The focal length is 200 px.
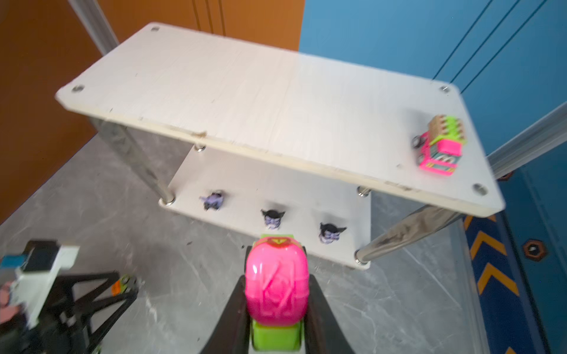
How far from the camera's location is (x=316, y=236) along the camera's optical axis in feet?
1.48

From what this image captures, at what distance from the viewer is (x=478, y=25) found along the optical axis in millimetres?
368

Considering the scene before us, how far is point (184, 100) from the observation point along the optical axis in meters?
0.24

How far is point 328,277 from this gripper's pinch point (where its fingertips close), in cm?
43.6

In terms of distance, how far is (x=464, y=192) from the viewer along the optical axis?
194mm

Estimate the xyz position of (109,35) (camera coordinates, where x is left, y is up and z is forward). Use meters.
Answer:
(0.536, 0.405, 0.632)

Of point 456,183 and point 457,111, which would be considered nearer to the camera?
point 456,183

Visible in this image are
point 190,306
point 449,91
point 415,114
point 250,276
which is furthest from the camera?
point 190,306

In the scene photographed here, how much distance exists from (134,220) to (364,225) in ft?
1.89

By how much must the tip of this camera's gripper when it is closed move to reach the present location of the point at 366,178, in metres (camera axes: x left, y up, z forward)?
(-0.090, 0.044, 0.105)

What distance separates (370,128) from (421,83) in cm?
13.7

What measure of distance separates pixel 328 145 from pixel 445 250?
1.755ft

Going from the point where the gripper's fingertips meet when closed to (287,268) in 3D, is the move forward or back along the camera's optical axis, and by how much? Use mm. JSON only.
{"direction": "back", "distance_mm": 20}

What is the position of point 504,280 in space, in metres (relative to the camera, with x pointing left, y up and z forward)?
(-0.532, -0.239, 0.464)

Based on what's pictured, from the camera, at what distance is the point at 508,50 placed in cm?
38.1

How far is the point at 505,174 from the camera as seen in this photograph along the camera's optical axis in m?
0.53

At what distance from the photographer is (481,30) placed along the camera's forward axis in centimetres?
37.1

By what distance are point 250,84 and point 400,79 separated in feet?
0.72

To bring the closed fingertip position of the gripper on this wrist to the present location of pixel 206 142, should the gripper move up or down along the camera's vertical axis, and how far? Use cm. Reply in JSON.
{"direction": "up", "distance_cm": 8.0}

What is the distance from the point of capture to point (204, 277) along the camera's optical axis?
1.494 ft

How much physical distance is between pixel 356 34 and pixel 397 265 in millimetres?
519

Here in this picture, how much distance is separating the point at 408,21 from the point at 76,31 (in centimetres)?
85.9

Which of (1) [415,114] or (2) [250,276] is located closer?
(2) [250,276]

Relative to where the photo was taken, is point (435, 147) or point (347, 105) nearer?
point (435, 147)

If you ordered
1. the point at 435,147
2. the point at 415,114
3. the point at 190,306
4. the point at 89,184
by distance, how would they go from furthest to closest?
the point at 89,184 → the point at 190,306 → the point at 415,114 → the point at 435,147

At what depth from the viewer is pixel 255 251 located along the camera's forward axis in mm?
79

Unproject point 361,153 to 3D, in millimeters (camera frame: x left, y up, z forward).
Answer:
(-91, 18, 214)
